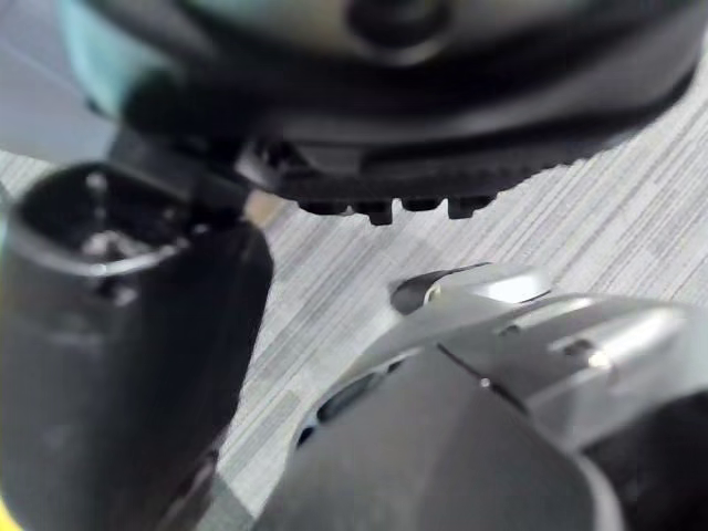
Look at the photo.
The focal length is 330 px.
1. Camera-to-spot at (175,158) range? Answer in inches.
1.8 inches
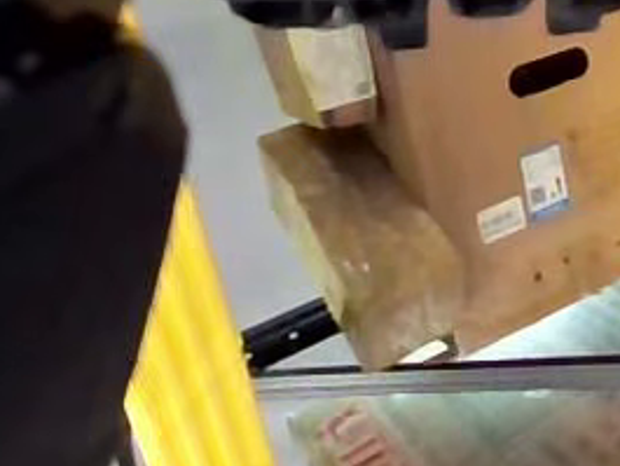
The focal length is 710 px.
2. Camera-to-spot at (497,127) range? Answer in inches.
22.2 inches
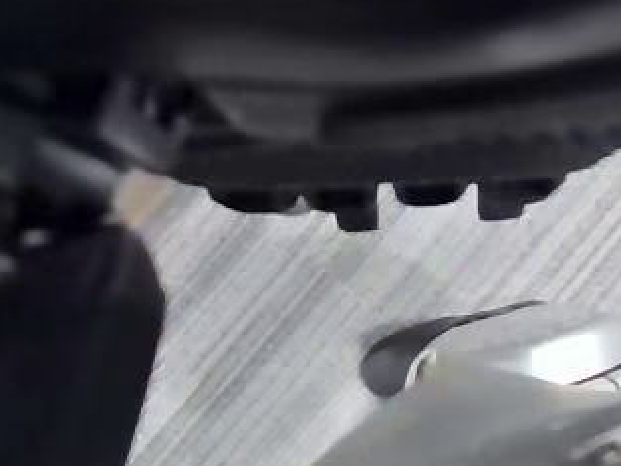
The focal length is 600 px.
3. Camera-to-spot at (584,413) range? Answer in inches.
5.9 inches
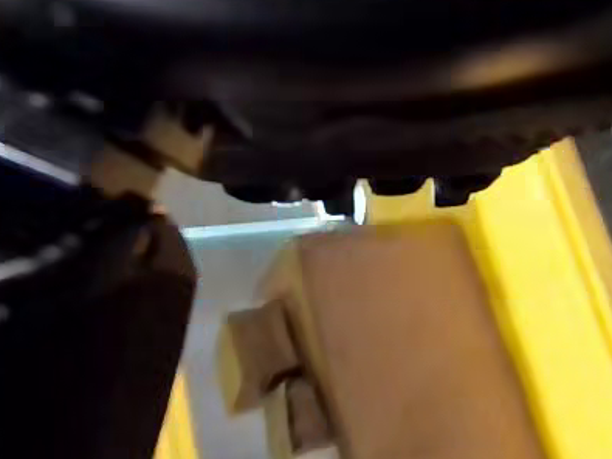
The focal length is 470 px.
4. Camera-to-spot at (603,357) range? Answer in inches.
22.1 inches
